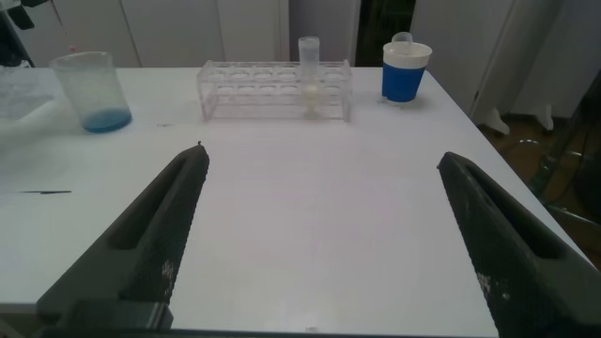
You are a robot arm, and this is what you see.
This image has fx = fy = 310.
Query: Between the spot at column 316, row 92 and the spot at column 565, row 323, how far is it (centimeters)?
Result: 44
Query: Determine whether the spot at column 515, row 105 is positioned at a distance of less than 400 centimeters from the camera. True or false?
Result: True.
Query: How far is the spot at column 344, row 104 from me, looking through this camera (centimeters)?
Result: 49
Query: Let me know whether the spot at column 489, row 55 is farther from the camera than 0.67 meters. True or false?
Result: True.
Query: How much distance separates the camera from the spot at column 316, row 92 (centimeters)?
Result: 47
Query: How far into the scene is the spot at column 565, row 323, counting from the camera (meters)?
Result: 0.06
